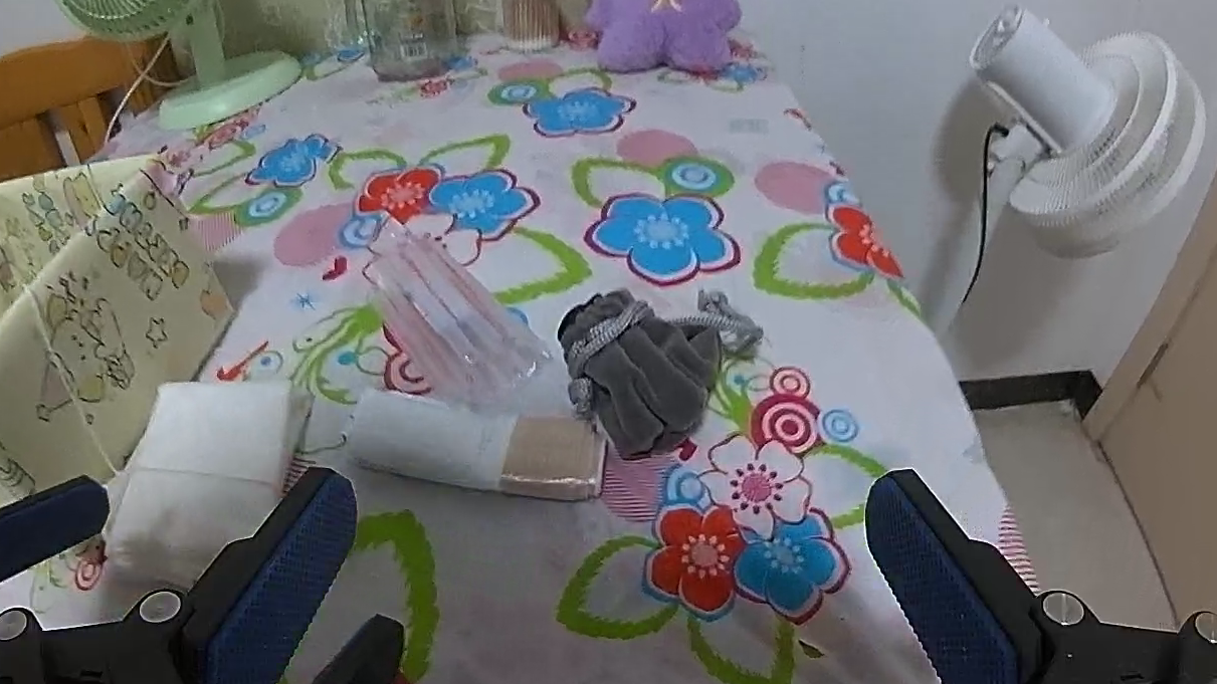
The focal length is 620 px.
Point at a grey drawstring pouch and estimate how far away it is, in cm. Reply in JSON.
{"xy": [642, 366], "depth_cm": 21.8}
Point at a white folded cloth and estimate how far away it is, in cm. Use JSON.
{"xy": [203, 464], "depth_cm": 18.7}
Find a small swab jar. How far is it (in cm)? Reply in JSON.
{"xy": [530, 7], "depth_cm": 55.1}
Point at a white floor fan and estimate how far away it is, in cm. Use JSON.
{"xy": [1085, 134], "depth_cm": 49.2}
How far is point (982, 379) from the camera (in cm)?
105.6
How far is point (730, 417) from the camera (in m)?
0.235
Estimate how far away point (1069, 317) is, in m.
0.956
